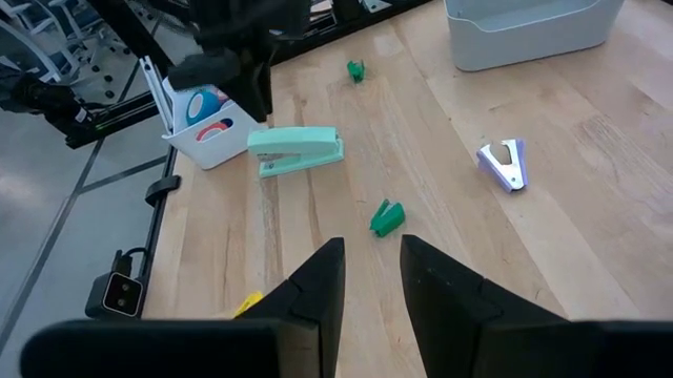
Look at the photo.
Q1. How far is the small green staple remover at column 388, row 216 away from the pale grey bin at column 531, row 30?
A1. ~28.5 cm

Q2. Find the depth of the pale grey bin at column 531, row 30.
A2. ~40.1 cm

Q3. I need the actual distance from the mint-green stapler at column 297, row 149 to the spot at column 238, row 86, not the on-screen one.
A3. ~11.4 cm

